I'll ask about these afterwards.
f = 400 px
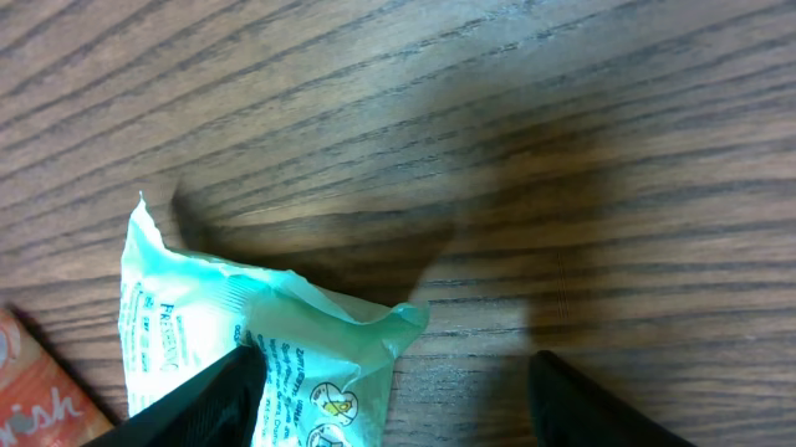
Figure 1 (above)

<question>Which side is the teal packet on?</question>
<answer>left</answer>
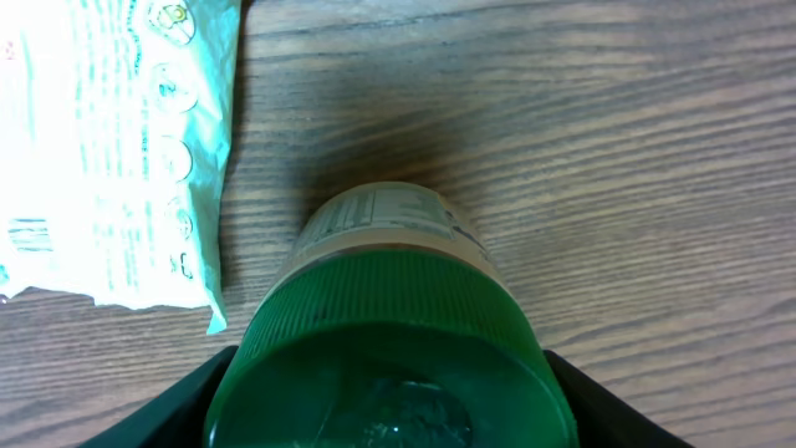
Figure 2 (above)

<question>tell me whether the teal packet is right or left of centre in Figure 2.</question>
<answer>left</answer>
